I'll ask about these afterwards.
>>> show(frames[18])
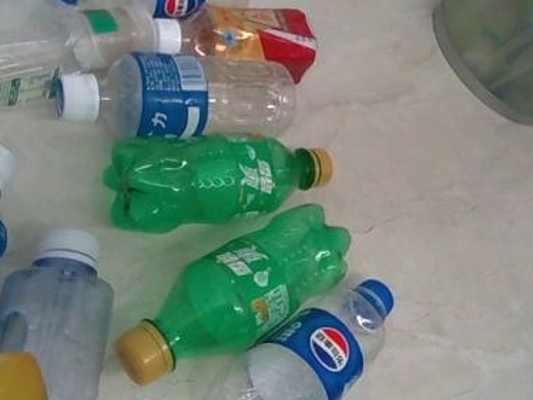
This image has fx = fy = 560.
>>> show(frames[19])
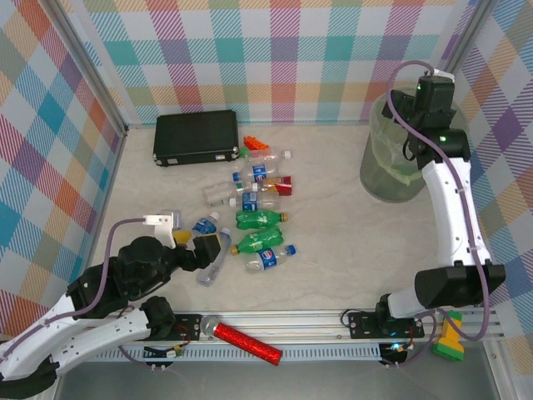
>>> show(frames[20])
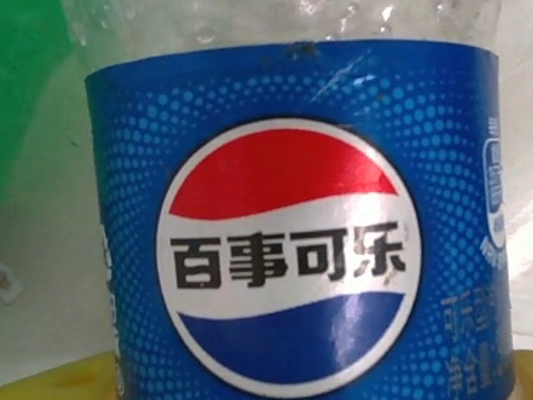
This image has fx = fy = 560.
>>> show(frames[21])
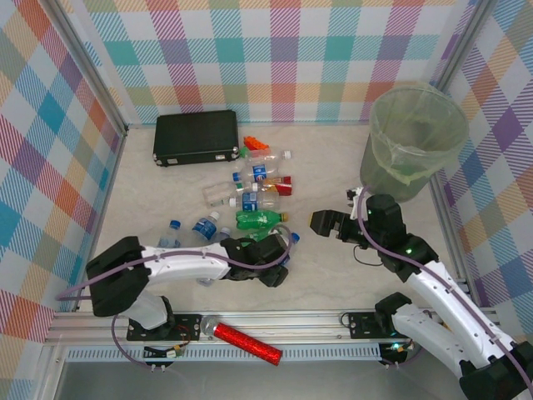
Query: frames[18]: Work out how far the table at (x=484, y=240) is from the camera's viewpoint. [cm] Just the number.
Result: 52.2
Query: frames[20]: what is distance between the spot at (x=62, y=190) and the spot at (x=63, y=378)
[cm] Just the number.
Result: 5.7
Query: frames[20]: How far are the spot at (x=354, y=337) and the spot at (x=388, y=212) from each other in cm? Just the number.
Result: 1.3
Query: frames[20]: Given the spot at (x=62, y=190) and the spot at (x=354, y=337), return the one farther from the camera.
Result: spot at (x=62, y=190)
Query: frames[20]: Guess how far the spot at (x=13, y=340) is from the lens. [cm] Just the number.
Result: 13.2
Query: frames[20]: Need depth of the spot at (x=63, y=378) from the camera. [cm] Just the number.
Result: 8.3
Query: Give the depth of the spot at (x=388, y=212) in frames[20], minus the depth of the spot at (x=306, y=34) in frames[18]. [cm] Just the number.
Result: -39.8
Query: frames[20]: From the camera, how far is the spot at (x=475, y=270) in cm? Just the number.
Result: 6.0
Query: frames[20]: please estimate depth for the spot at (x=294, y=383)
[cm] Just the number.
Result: 5.5
